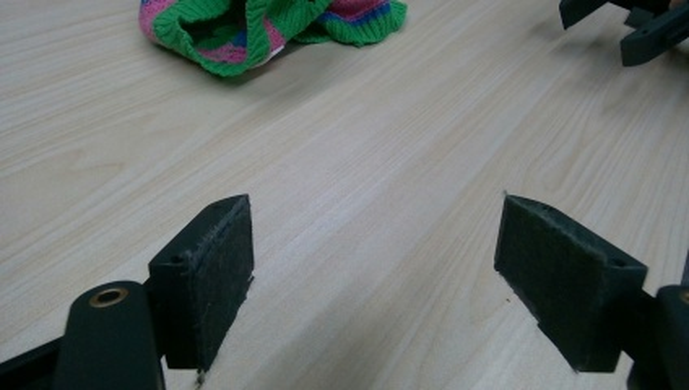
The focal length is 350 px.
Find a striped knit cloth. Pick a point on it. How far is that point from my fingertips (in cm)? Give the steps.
Where the fingertips would meet: pixel (374, 218), depth ≈ 11.4 cm
Striped knit cloth: pixel (228, 34), depth ≈ 23.9 cm
Forward = object depth − fingertip depth = 23.9 − 11.4 = 12.5 cm
Right of the fingertips ≈ -8.9 cm
Down from the fingertips ≈ -11.7 cm
Total distance = √(forward² + right² + down²) = √(12.5² + (-8.9)² + (-11.7)²) = 19.3 cm
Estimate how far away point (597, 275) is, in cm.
6.5
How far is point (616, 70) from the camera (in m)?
0.280
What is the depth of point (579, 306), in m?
0.069
